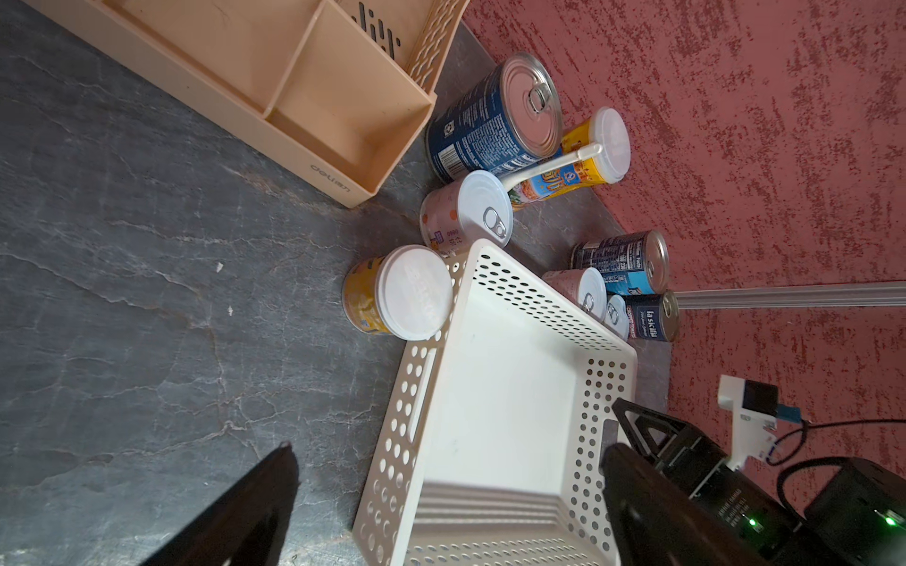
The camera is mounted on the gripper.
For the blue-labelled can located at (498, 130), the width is 8.3 cm.
